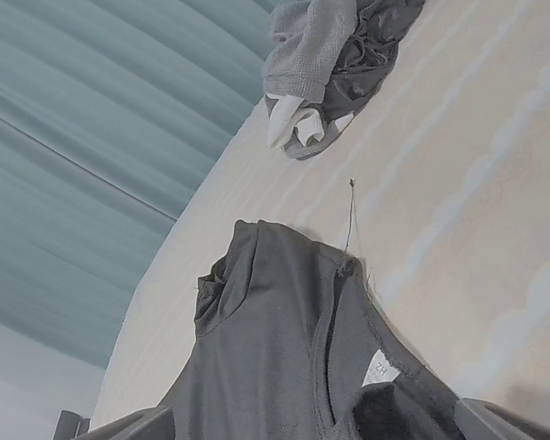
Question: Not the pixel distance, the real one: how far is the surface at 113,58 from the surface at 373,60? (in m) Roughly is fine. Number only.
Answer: 1.47

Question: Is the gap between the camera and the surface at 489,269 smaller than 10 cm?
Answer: No

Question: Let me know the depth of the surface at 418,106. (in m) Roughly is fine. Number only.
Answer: 0.25

